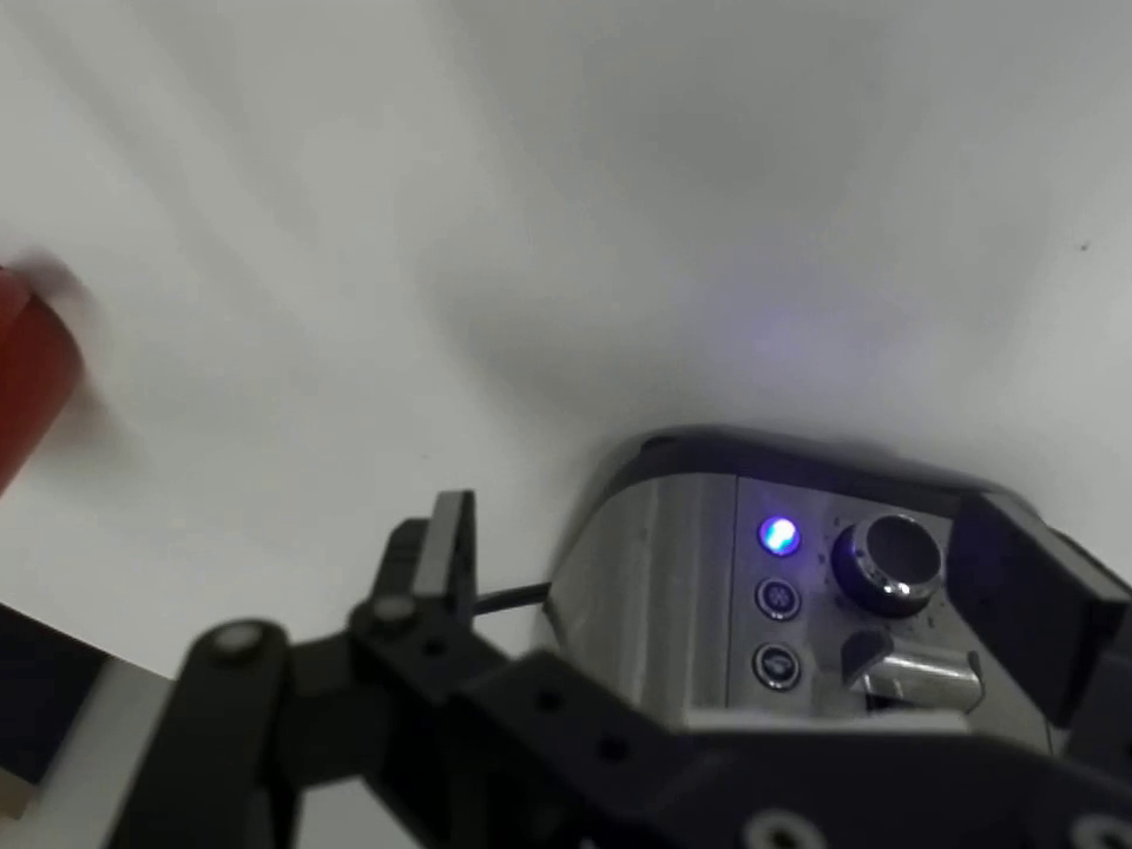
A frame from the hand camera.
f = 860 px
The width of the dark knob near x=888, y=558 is 3 cm.
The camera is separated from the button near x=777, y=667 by 21 cm.
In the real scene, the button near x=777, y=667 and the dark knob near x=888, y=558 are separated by 4 cm, point to point.
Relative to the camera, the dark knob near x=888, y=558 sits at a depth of 22 cm.
